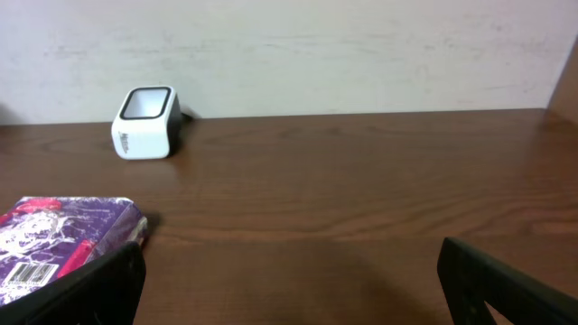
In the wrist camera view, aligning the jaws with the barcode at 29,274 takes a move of 20 cm to the left and 10 cm down.
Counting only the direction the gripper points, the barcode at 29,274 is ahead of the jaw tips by 9 cm.
